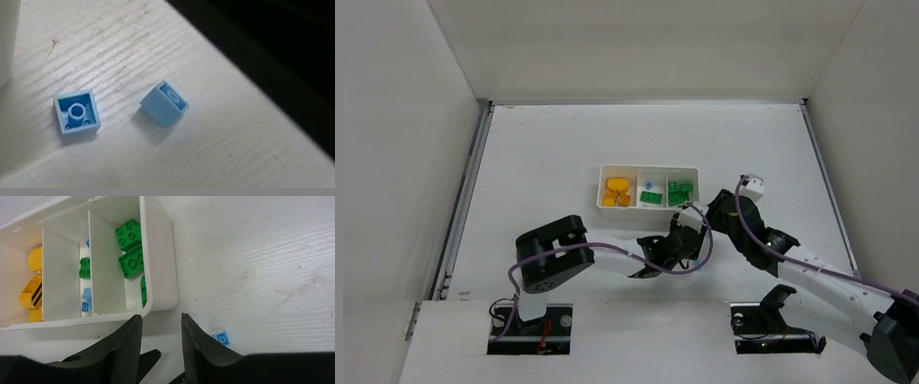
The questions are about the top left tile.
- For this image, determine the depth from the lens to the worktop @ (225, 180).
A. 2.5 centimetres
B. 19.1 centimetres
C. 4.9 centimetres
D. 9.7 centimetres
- B
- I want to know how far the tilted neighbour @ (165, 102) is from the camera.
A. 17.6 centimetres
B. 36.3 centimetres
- A
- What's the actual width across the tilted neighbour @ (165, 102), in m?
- 0.016 metres.
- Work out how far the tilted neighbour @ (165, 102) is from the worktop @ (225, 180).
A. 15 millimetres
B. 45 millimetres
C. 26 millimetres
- B
